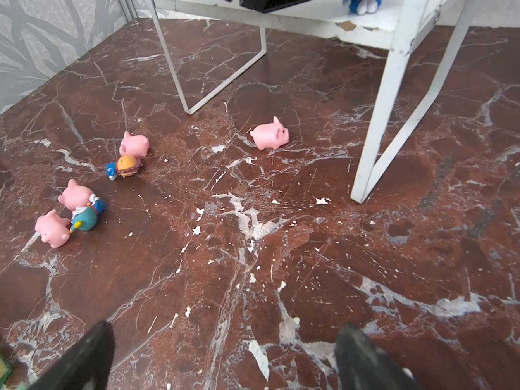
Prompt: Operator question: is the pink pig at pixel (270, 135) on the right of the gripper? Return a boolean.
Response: true

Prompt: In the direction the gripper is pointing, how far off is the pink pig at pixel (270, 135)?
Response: Around 26.4 cm to go.

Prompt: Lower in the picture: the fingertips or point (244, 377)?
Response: Point (244, 377) is lower in the picture.

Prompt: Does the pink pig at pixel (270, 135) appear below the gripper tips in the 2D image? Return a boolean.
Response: False.

